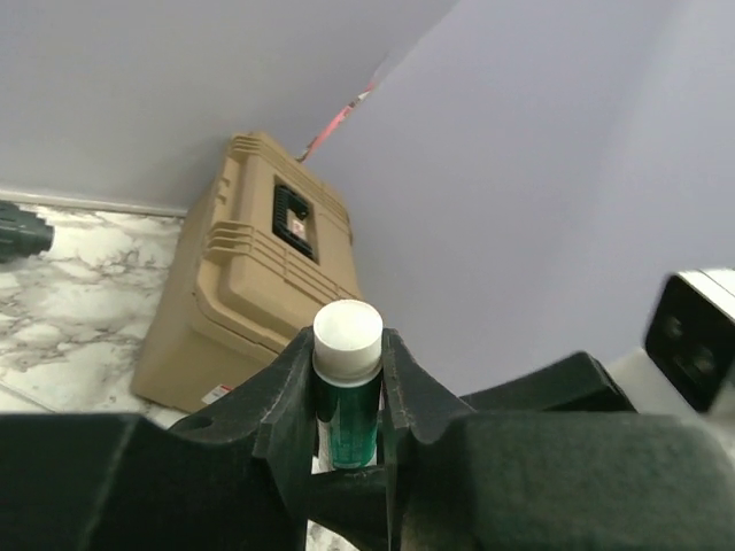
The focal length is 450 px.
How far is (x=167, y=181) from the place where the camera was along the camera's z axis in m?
0.750

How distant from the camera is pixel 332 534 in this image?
0.610m

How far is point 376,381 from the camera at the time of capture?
126mm

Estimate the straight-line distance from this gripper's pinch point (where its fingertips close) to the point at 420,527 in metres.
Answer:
0.090

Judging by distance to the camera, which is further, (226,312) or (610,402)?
(226,312)

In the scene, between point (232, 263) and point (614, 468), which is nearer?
point (614, 468)

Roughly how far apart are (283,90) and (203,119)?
0.143 m

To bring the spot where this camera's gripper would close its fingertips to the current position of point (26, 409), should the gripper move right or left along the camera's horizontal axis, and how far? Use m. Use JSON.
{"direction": "left", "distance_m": 0.323}

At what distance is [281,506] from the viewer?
8.4 cm

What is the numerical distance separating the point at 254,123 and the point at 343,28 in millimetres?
215

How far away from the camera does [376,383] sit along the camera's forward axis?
12.7 centimetres

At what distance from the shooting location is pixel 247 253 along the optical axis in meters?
0.470

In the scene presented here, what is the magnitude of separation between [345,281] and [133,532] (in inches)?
22.75

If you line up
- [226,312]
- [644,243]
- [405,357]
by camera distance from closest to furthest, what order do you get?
[405,357] < [226,312] < [644,243]

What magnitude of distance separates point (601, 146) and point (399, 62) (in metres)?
0.401

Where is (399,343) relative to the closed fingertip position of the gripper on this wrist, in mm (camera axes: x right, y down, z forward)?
(15, -1, -22)

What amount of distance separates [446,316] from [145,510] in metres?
0.822

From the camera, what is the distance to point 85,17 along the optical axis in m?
0.472

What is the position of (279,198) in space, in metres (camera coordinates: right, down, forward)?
(-0.128, -0.116, 0.630)

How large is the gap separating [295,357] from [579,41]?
0.824 meters

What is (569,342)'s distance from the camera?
759mm

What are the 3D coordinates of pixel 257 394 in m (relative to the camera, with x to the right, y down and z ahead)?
(-0.023, 0.022, 0.089)

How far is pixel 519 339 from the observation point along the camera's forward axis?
0.793 metres

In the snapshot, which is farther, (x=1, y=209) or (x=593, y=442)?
(x=1, y=209)

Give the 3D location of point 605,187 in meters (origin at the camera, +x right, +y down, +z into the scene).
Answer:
(0.380, -0.151, 0.724)

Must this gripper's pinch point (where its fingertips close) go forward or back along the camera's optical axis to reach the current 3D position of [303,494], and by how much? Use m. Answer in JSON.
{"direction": "back", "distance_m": 0.037}

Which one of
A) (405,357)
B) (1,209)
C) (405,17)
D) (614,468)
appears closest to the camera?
(614,468)
